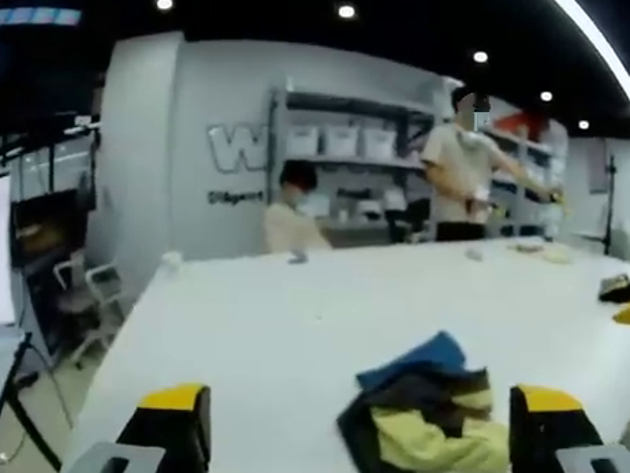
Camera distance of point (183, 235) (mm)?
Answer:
2651 millimeters
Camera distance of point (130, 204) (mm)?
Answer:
2179 millimeters
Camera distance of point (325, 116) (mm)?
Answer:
2829 millimeters
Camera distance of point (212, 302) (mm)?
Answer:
732 millimeters
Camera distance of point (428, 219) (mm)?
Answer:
2821 millimeters
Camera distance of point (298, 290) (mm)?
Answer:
819 millimeters
